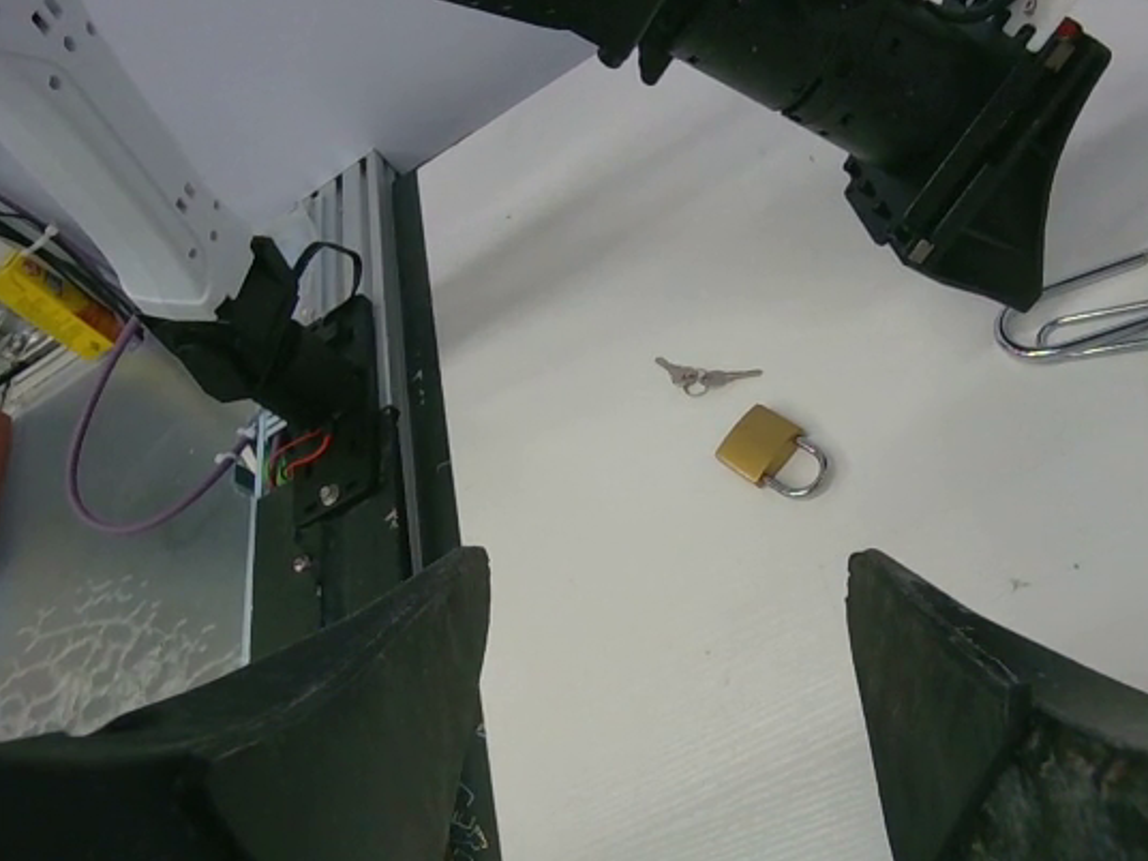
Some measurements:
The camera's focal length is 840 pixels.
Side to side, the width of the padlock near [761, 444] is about 1.4in.
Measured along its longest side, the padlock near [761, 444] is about 2.2in.
